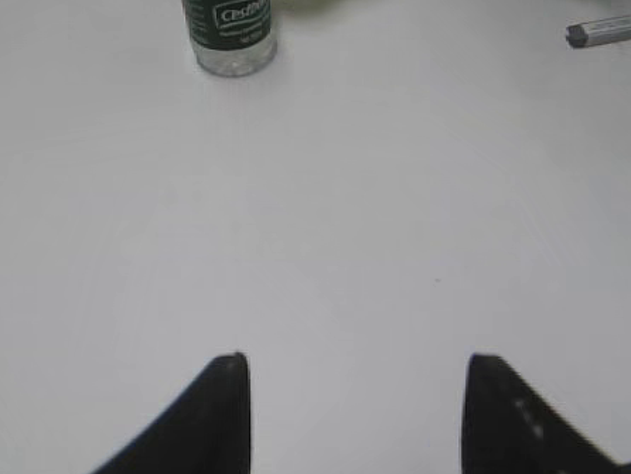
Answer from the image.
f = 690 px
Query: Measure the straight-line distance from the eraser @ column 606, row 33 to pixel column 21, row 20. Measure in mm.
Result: 432 millimeters.
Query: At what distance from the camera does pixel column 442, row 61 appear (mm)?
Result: 496 millimeters.
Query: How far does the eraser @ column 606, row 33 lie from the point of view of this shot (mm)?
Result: 495 millimeters.
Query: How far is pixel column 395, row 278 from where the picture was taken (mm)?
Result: 394 millimeters.
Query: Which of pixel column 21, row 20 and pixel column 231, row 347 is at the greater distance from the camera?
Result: Pixel column 21, row 20.
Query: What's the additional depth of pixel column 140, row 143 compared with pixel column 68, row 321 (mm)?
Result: 73 millimeters.
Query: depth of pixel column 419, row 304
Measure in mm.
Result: 384 millimeters.
